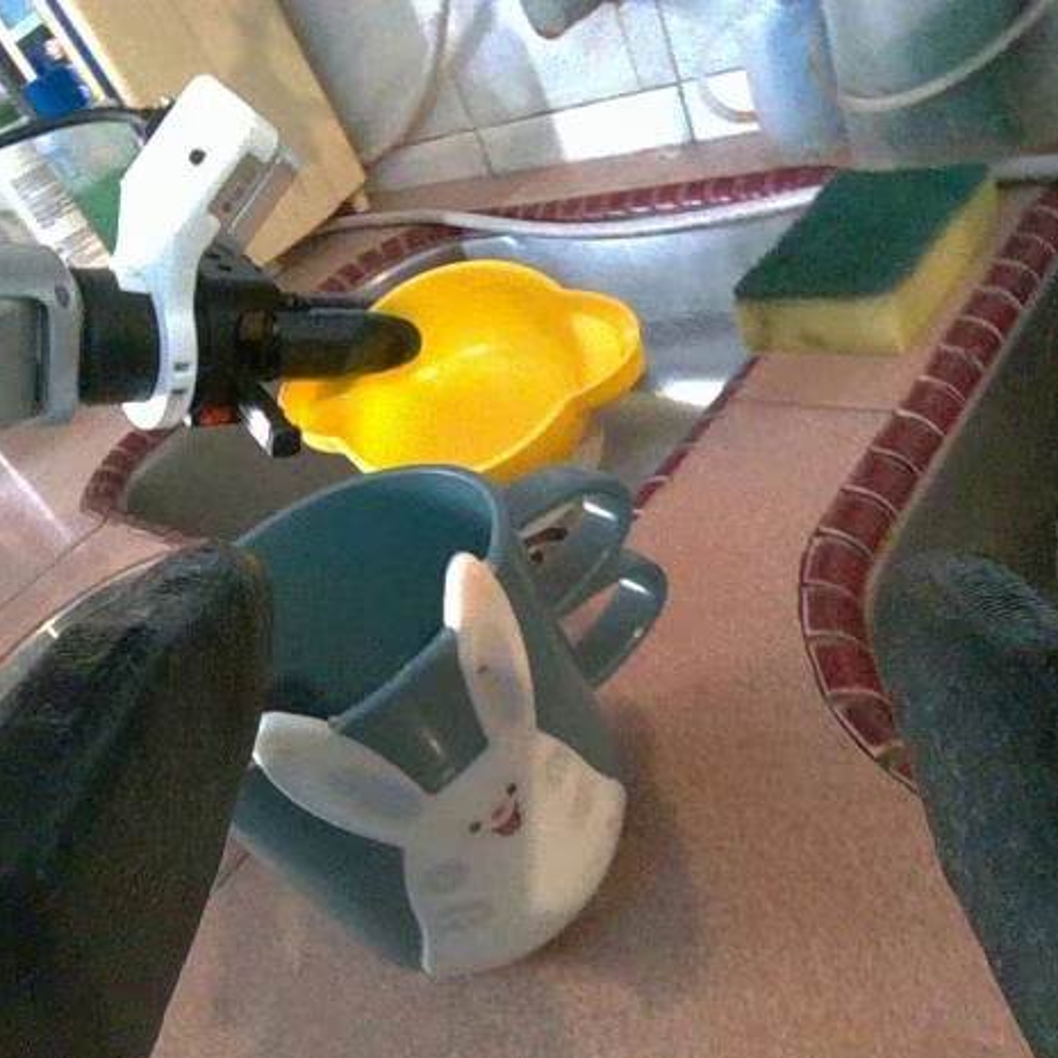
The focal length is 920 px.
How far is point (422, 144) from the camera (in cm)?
75.6
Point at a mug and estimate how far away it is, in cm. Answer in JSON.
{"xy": [435, 790], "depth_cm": 15.8}
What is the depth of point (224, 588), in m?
0.088
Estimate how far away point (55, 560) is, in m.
0.509
